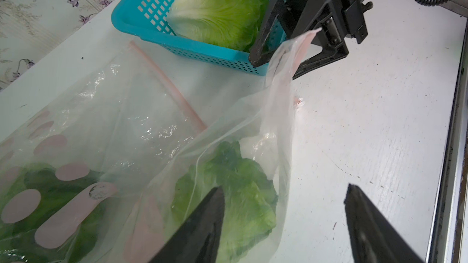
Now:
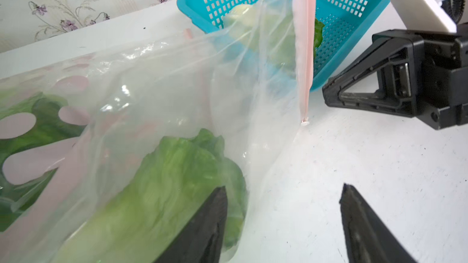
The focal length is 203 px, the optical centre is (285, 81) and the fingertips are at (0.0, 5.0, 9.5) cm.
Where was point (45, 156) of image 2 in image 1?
[69, 215]
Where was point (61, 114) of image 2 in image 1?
[59, 176]
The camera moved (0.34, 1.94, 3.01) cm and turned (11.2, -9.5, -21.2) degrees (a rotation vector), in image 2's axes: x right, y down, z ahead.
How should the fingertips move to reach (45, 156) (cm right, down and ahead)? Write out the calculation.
Same point in image 1: (69, 215)
Lens distortion: small, but non-square pixels can throw off triangulation
Estimated depth: about 17.6 cm
Right of the camera: about -20.9 cm
Down from the camera: about 6.2 cm
Offset = (right, down, depth) - fingertips = (-20.9, 6.2, 17.6) - (0.0, 5.0, 9.5) = (-20.9, 1.2, 8.1) cm
Between the fingers? no
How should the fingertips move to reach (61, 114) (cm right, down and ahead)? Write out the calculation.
Same point in image 1: (59, 176)
Lens distortion: small, but non-square pixels can throw off triangulation
Estimated depth: about 21.4 cm
Right of the camera: about -23.8 cm
Down from the camera: about 3.3 cm
Offset = (right, down, depth) - fingertips = (-23.8, 3.3, 21.4) - (0.0, 5.0, 9.5) = (-23.8, -1.7, 11.9) cm
Between the fingers? no
